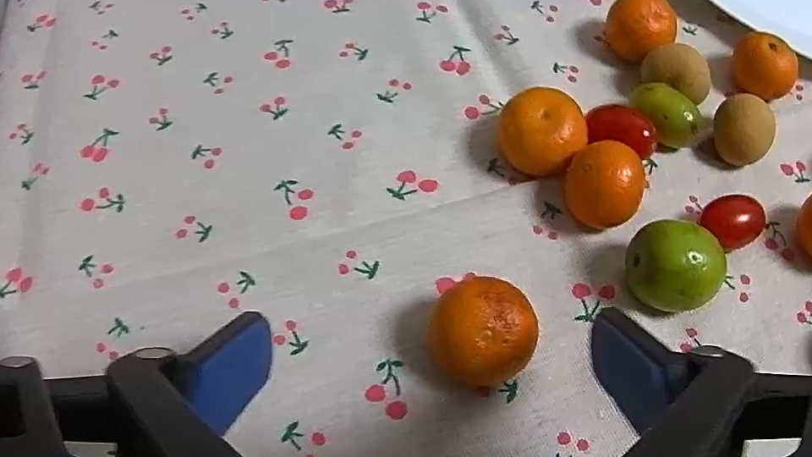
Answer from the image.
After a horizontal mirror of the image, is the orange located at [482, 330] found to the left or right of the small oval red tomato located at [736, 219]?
Right

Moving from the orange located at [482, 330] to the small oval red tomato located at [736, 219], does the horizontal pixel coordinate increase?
Yes

